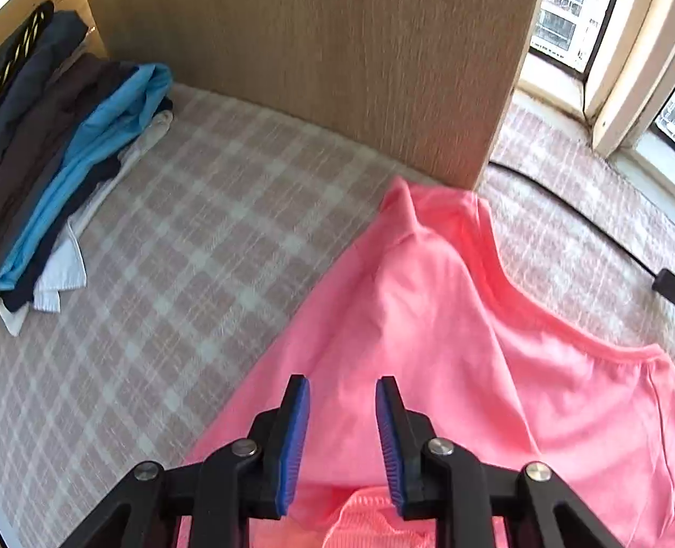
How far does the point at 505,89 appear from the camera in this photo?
0.14 m

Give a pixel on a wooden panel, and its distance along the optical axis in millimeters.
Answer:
[314, 37], 181 millimeters

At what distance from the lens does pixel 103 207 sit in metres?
0.24

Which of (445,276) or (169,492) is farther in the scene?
(445,276)

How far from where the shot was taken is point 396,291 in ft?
0.51

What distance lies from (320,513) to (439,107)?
0.768 feet

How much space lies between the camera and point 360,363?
0.14m

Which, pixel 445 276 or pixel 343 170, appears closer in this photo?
pixel 445 276

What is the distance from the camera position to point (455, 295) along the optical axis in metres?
0.16

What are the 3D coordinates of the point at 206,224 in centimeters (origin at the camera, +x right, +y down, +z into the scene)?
(-8.7, -3.4, 20.7)

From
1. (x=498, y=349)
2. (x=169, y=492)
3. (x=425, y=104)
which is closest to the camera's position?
(x=169, y=492)

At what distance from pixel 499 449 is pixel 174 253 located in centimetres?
22.7

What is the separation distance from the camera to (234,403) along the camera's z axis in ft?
0.53

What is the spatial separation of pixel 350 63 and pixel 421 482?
0.22 metres

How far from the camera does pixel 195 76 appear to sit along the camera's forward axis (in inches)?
10.51

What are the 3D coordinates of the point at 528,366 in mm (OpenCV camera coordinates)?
(100, 47, 147)

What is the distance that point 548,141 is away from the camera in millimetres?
190

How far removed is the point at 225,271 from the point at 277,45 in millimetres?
169
